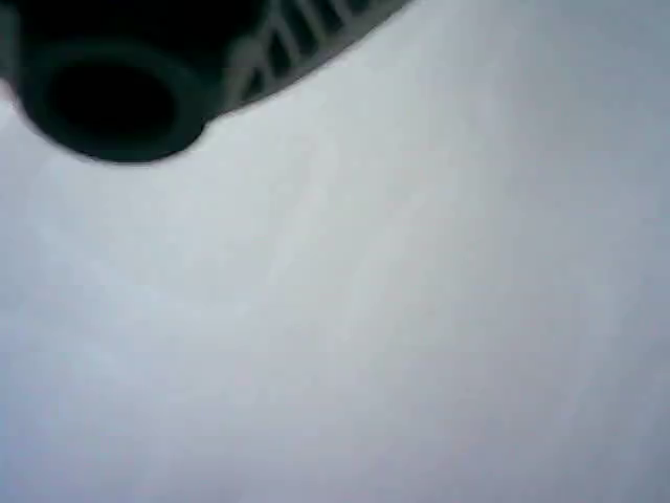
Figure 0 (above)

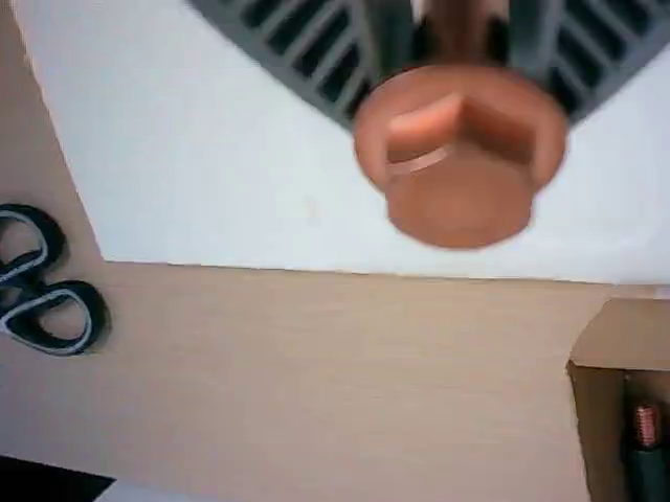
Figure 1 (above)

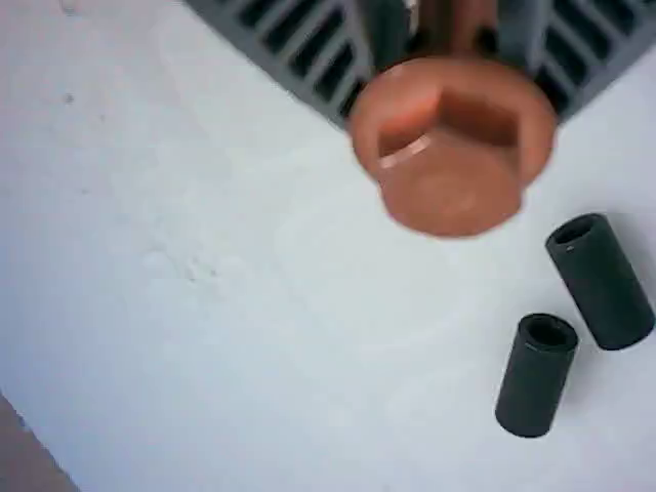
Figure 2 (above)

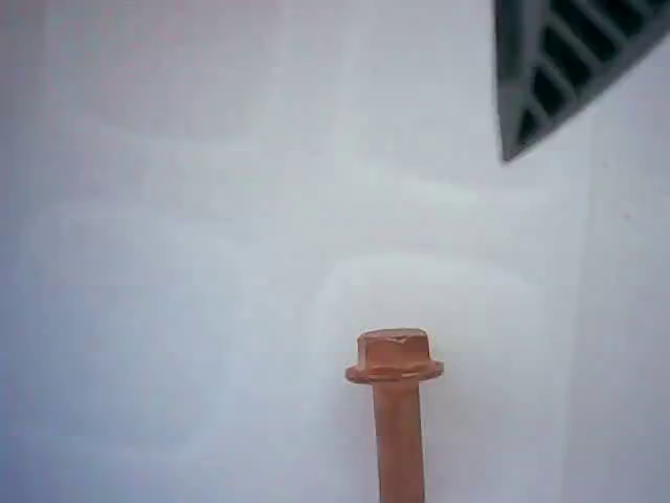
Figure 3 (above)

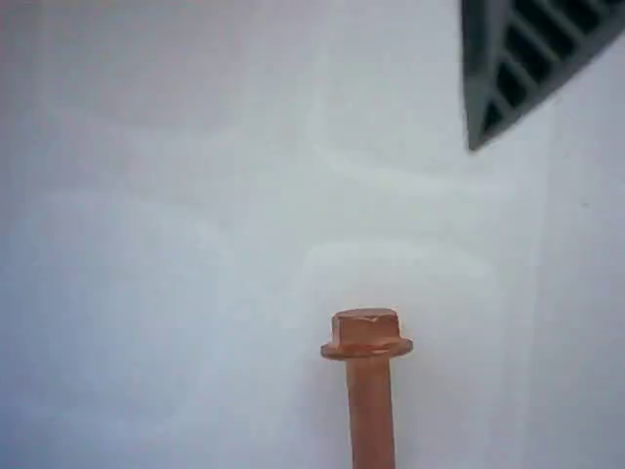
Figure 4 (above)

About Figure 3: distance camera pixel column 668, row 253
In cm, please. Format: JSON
{"value_cm": 21.9}
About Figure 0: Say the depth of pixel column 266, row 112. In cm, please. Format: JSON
{"value_cm": 21.5}
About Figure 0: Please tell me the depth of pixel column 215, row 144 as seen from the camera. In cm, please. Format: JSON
{"value_cm": 21.8}
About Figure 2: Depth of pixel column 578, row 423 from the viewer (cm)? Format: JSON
{"value_cm": 24.9}
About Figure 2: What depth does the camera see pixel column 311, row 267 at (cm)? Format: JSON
{"value_cm": 24.8}
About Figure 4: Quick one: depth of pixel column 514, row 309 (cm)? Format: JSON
{"value_cm": 21.6}
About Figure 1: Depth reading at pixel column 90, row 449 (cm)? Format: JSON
{"value_cm": 25.2}
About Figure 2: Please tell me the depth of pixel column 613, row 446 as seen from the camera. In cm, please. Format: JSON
{"value_cm": 24.9}
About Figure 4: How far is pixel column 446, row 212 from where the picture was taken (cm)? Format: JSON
{"value_cm": 21.8}
